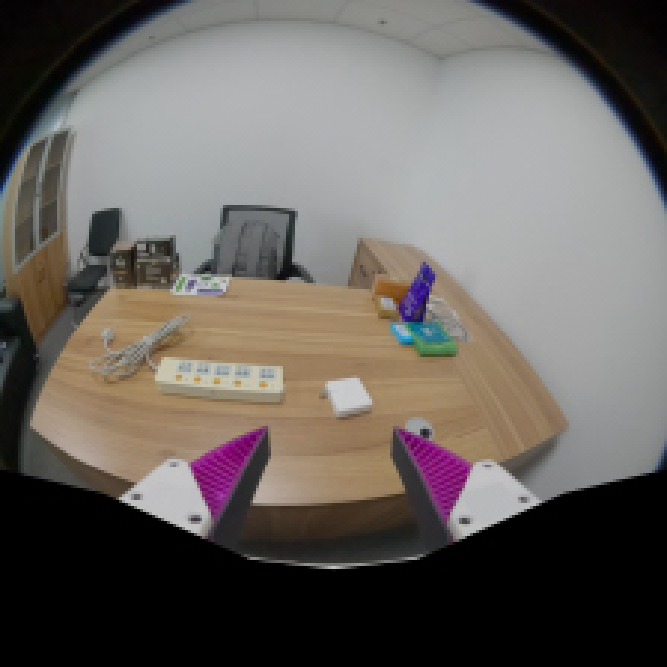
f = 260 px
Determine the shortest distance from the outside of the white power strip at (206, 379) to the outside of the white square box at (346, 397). Roughly 3.5in.
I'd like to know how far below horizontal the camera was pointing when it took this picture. Roughly 36 deg.
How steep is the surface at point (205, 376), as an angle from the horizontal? Roughly 2 deg.
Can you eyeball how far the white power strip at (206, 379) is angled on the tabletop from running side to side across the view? Roughly 9 deg.
